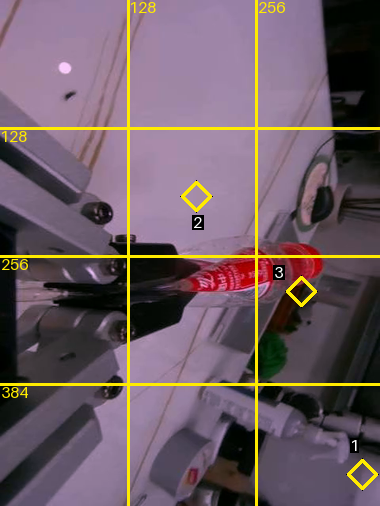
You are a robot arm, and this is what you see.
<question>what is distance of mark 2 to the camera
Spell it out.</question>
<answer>Thirty-seven centimetres</answer>
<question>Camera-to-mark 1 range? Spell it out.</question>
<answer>Sixty centimetres</answer>
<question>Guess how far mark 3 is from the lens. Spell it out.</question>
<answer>Two hundred two centimetres</answer>
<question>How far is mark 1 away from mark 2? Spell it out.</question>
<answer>Seventy-two centimetres</answer>
